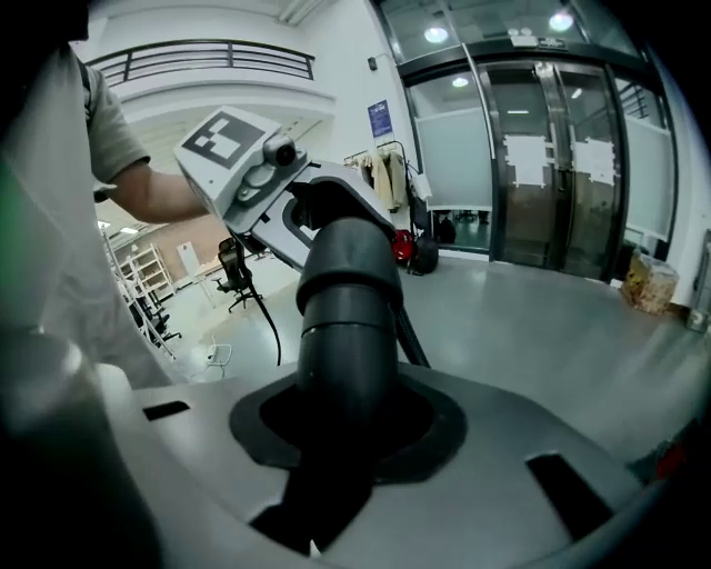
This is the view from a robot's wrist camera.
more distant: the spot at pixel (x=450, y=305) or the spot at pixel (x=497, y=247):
The spot at pixel (x=497, y=247).
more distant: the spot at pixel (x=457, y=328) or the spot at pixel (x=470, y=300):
The spot at pixel (x=470, y=300).
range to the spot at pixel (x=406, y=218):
2.1 m.
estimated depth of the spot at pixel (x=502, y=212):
1.5 m.
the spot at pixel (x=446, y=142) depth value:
1.6 m.
